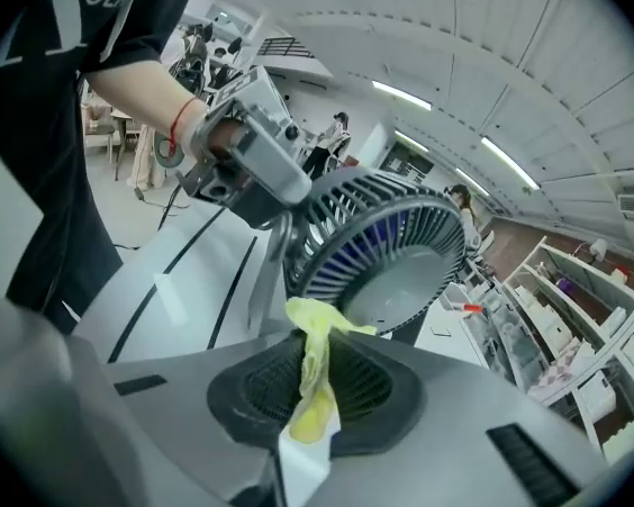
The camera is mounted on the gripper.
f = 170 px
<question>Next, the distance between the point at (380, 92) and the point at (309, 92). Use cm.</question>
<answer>242.2 cm</answer>
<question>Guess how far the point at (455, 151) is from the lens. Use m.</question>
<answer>3.357 m</answer>
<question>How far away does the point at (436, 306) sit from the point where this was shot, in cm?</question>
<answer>30.2 cm</answer>
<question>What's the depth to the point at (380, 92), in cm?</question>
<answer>311.5 cm</answer>
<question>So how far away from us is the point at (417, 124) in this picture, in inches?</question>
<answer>138.4 in</answer>
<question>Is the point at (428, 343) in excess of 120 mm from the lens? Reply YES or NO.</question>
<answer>YES</answer>
